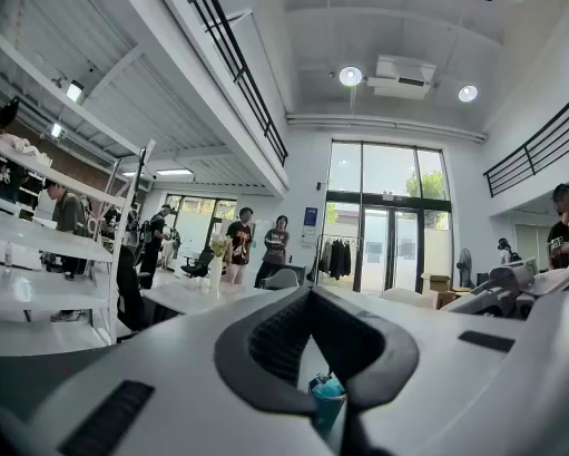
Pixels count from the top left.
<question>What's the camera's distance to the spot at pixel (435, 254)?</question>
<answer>I'd estimate 335 cm.</answer>
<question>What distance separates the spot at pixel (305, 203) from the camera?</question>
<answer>It's 422 cm away.</answer>
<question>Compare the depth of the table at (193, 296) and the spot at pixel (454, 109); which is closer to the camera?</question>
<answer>That's the table at (193, 296).</answer>
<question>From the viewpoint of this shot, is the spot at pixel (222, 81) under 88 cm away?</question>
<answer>no</answer>
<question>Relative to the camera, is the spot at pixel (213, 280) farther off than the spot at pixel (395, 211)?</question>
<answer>no</answer>
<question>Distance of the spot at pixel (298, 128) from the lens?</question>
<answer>Roughly 466 cm.</answer>
